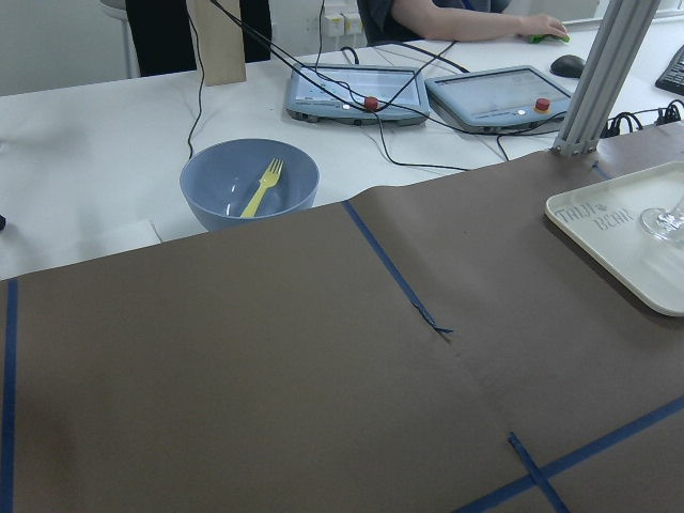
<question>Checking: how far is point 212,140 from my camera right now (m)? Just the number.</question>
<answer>0.945</answer>
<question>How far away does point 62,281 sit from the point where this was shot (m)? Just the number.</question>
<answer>0.540</answer>
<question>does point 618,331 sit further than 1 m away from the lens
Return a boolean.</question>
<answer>False</answer>
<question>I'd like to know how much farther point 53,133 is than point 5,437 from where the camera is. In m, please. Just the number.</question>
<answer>0.516</answer>
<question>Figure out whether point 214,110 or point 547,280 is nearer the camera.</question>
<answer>point 547,280</answer>
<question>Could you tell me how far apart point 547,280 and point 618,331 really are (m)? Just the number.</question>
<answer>0.092</answer>
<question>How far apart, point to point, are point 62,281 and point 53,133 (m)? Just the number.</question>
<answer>0.528</answer>
